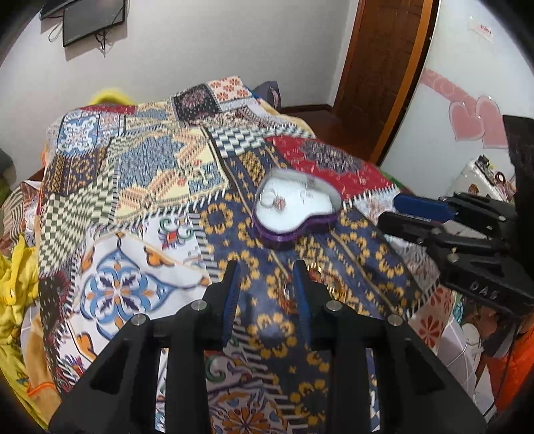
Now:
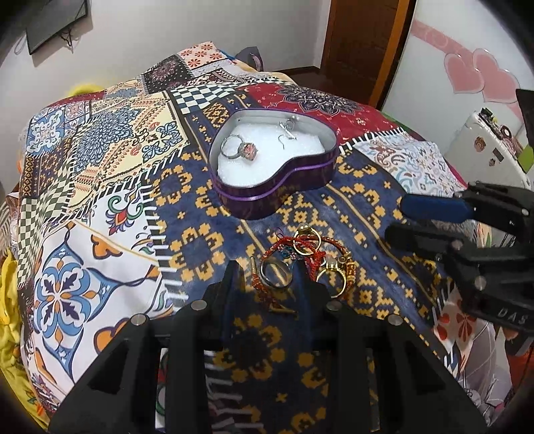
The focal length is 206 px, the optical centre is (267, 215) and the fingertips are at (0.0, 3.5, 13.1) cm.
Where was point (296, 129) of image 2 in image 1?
[313, 187]
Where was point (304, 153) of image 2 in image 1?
[318, 210]
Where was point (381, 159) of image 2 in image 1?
[372, 216]
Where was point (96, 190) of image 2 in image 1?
[147, 209]
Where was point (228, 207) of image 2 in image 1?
[261, 240]
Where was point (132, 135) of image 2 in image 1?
[178, 167]
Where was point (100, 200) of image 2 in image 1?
[152, 219]
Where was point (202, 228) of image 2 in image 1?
[243, 253]
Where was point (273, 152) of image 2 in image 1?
[297, 206]
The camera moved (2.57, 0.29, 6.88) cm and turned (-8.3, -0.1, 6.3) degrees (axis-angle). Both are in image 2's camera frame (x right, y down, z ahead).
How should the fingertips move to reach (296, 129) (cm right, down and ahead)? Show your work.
Match in image 1: (313, 187)
Lens distortion: too large to triangulate
Depth by eye: about 17.4 cm
Right of the camera: about 2.6 cm
Down from the camera: about -7.8 cm
Offset = (right, down, depth) - fingertips = (2.6, -7.8, 17.4) - (0.0, 3.5, 13.1) = (2.6, -11.3, 4.3) cm
Would closing now pinch that exact spot? no
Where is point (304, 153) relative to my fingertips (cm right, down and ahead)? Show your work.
Match in image 1: (318, 210)
Lens distortion: too large to triangulate
Depth by eye: about 15.8 cm
Right of the camera: about 3.0 cm
Down from the camera: about -4.9 cm
Offset = (right, down, depth) - fingertips = (3.0, -4.9, 15.8) - (0.0, 3.5, 13.1) = (3.0, -8.4, 2.7) cm
Would closing now pinch that exact spot? no
